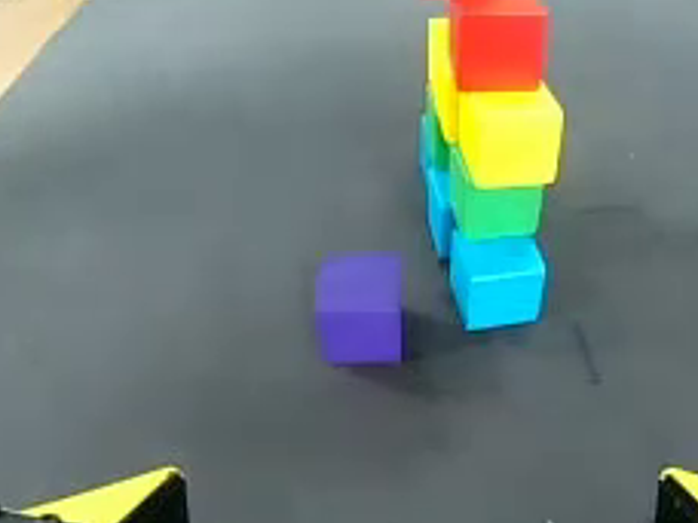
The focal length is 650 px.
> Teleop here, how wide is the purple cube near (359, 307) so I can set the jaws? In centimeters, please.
3.0 centimeters wide.
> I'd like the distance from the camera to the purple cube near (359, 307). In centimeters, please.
About 22.5 centimeters.
